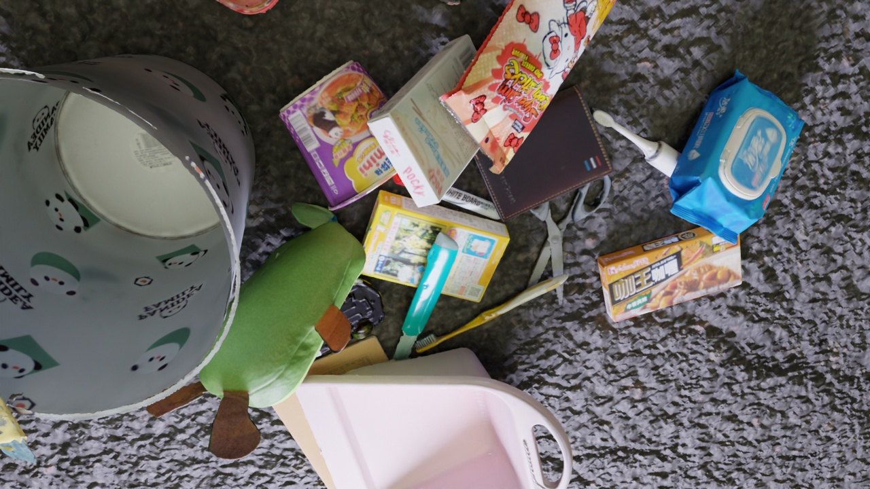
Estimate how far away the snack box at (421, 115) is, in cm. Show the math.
Edge pixels: (378, 141), (475, 47)
Physical size across the line of sight: about 11.7 cm
Apparent size = sqrt((475 - 378)^2 + (141 - 47)^2) = 135 px
Focal length: about 620 px
Depth = focal length * physical size / apparent size = 620 * 11.7 / 135 = 53.7 cm
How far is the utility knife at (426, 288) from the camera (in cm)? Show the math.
Edge pixels: (450, 236), (397, 360)
Physical size across the line of sight: about 14.2 cm
Apparent size = sqrt((450 - 397)^2 + (360 - 236)^2) = 135 px
Depth = focal length * physical size / apparent size = 620 * 14.2 / 135 = 65.2 cm
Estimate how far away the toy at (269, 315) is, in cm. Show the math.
Edge pixels: (359, 241), (209, 451)
Physical size across the line of sight: about 23.7 cm
Apparent size = sqrt((359 - 209)^2 + (451 - 241)^2) = 258 px
Depth = focal length * physical size / apparent size = 620 * 23.7 / 258 = 57.0 cm
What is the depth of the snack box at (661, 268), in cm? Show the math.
Edge pixels: (602, 291), (740, 249)
Physical size across the line of sight: about 16.1 cm
Apparent size = sqrt((740 - 602)^2 + (291 - 249)^2) = 144 px
Depth = focal length * physical size / apparent size = 620 * 16.1 / 144 = 69.3 cm
